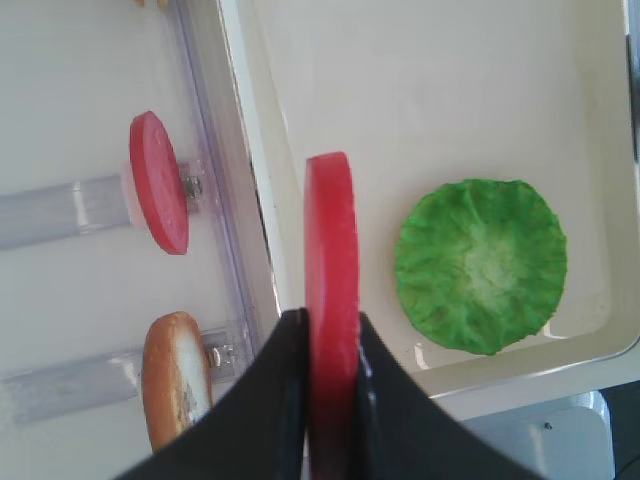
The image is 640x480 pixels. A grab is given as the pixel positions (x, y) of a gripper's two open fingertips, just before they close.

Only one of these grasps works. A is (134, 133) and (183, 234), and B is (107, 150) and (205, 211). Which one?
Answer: B

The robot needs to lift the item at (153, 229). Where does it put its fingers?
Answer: [[128, 190], [187, 179]]

